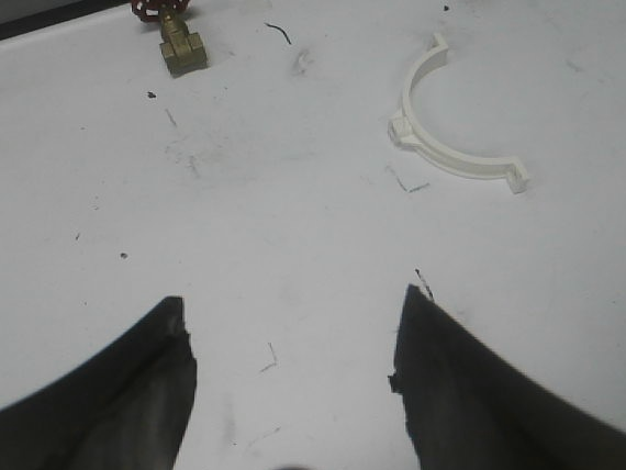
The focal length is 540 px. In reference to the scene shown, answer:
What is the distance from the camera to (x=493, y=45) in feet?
1.513

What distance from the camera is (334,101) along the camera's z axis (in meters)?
0.436

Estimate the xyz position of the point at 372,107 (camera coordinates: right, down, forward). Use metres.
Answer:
(0.048, -0.104, 0.433)

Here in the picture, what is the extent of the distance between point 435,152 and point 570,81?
143 mm

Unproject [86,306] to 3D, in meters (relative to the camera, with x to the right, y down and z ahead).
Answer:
(-0.152, 0.048, 0.362)

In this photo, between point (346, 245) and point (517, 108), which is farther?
point (517, 108)

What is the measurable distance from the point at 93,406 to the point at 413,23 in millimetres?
466

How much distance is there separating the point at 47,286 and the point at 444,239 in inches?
10.88

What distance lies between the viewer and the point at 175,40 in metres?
0.434

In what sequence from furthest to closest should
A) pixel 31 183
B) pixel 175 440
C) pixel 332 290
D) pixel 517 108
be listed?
pixel 517 108, pixel 31 183, pixel 332 290, pixel 175 440

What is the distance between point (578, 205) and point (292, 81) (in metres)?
0.239

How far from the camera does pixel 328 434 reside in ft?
1.080

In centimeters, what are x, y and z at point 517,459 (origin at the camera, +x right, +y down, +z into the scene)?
(2.6, 2.9, 7.2)

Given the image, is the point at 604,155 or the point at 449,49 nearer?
the point at 604,155

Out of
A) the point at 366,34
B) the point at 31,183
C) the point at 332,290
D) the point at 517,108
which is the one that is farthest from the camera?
the point at 366,34

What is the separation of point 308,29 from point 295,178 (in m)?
0.154

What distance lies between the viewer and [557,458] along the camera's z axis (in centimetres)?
6.5

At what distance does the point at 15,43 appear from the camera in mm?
463

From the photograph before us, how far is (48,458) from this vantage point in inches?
2.45

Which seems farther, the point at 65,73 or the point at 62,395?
the point at 65,73

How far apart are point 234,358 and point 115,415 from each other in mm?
276

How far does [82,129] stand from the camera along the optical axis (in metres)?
0.425

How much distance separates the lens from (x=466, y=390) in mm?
87
